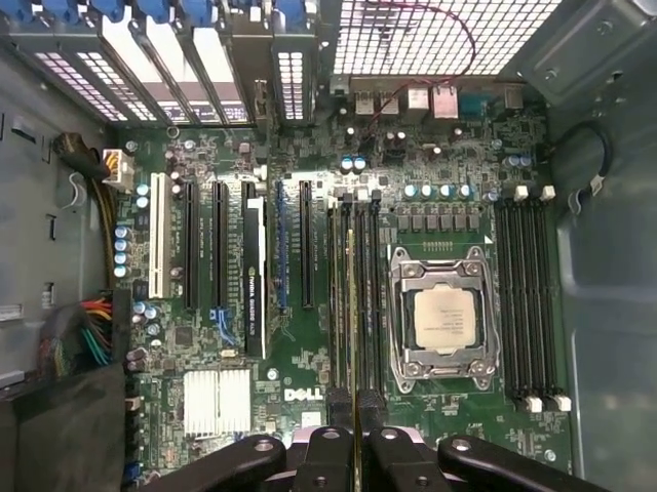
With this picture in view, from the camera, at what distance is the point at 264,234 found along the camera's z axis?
0.223 meters

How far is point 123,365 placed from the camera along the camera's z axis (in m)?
0.267

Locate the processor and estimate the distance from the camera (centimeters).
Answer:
(441, 319), 28.5 centimeters

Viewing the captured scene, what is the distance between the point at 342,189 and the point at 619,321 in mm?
196

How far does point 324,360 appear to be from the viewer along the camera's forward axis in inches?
11.24

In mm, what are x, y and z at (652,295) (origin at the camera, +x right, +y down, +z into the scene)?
(178, 25, 221)

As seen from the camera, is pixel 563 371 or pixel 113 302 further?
pixel 563 371

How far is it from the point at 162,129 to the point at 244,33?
134mm

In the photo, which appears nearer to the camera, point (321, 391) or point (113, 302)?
point (113, 302)

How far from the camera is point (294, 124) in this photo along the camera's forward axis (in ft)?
0.974

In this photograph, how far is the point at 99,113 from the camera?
26.6cm

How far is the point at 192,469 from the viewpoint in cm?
9.4

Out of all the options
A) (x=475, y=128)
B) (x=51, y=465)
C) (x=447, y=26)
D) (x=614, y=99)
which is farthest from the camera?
(x=475, y=128)

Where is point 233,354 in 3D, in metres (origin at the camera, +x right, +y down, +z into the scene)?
(-0.066, 0.071, 0.280)

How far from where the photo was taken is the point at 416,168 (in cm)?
30.2

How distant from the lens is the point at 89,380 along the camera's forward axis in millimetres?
217

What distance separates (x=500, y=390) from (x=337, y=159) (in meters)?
0.204
